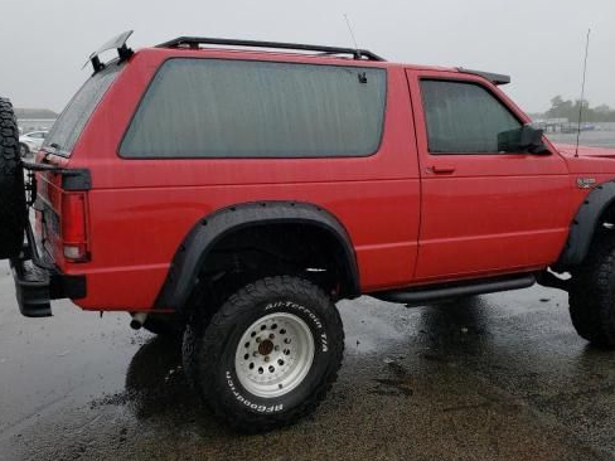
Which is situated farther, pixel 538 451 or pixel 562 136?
pixel 562 136

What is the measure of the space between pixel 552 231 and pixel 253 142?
2.22 meters

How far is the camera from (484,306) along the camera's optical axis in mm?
5403

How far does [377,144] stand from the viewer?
3.37 m

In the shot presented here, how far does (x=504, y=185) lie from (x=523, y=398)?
131 centimetres

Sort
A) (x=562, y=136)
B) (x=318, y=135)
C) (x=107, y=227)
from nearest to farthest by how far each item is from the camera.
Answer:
(x=107, y=227)
(x=318, y=135)
(x=562, y=136)

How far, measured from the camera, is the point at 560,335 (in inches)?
183

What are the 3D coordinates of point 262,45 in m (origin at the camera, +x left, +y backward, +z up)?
(0.24, -3.25, 1.01)

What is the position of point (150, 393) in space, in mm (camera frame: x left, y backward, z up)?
(960, -3647, -999)

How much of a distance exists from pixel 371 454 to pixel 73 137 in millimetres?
2188

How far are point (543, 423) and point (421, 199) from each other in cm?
140

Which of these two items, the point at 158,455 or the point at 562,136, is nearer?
the point at 158,455

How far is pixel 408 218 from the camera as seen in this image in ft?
11.2

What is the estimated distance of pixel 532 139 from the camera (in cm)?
380

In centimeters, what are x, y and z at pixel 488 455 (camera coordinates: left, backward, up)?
(-89, -290, -111)

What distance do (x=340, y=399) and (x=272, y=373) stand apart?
0.52 m

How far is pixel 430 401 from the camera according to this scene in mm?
3507

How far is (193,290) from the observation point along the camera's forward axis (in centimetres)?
325

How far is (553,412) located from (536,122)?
1.89m

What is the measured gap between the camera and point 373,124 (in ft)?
11.1

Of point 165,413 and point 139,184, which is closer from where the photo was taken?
point 139,184

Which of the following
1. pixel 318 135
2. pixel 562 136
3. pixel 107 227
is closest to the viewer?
pixel 107 227

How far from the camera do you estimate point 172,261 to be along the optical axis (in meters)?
2.91
